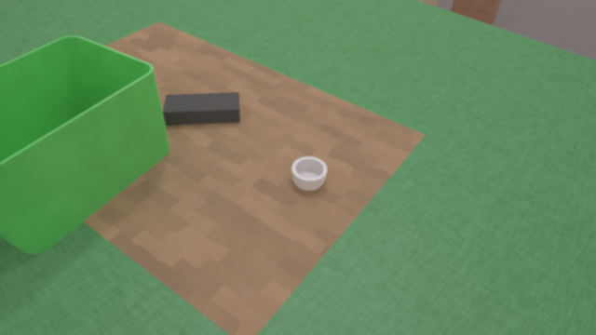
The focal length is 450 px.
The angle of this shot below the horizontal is 43 degrees.
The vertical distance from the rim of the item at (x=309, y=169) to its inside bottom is 0.7 in.
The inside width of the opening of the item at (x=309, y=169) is 1.3 in.
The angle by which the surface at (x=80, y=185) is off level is 90 degrees.
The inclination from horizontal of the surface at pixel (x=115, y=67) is 90 degrees.
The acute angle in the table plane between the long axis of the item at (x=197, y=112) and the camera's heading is 81 degrees.
